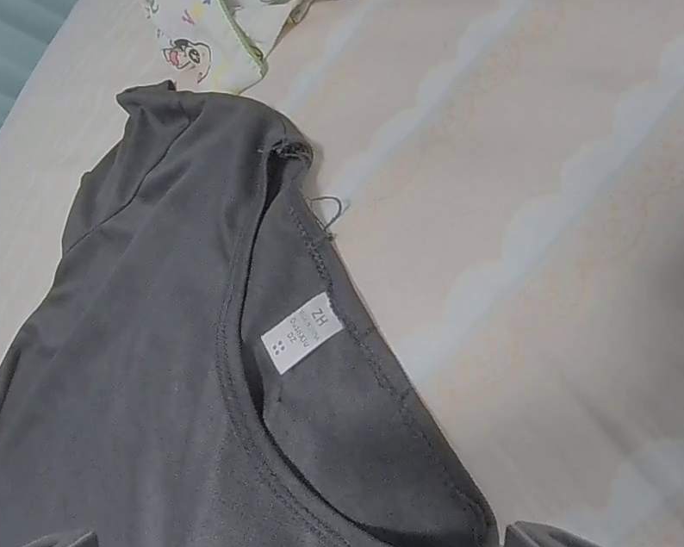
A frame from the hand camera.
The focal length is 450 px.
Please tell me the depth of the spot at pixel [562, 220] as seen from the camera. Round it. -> Close to 14 cm.
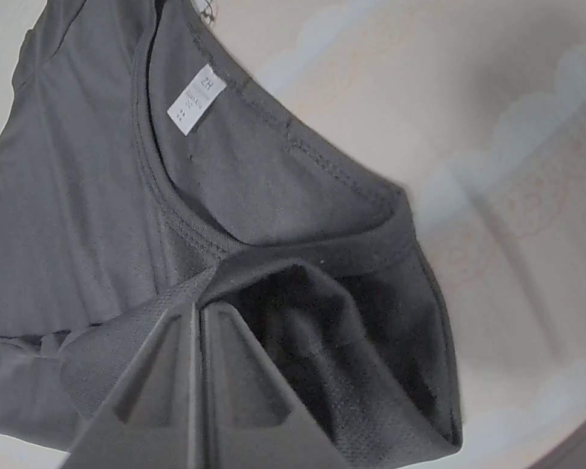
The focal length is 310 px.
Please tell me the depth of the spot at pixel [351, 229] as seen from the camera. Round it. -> Close to 11 cm.
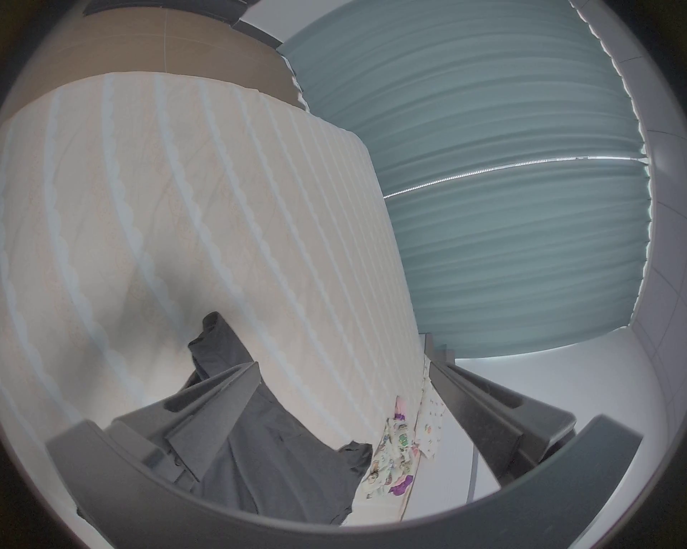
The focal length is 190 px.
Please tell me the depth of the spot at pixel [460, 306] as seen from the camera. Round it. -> Close to 142 cm.
